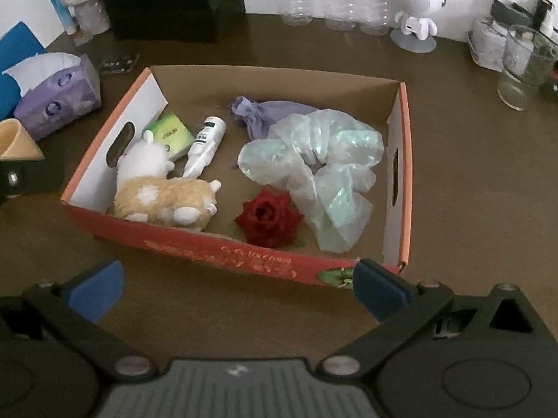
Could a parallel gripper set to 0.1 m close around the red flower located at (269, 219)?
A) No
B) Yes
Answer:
B
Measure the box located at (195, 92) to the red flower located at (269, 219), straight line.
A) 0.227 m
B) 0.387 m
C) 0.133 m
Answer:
A
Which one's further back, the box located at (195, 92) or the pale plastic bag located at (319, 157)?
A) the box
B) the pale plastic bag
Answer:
A
